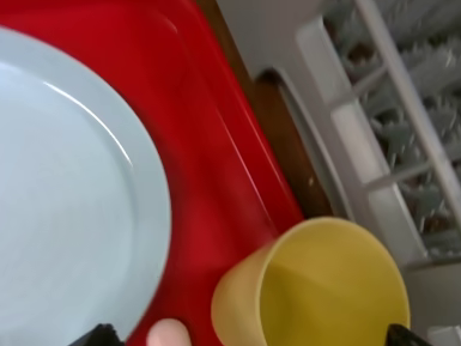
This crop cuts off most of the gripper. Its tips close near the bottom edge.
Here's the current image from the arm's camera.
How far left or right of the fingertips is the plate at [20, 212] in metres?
0.114 metres left.
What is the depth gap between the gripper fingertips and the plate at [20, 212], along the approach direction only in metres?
0.098 metres.
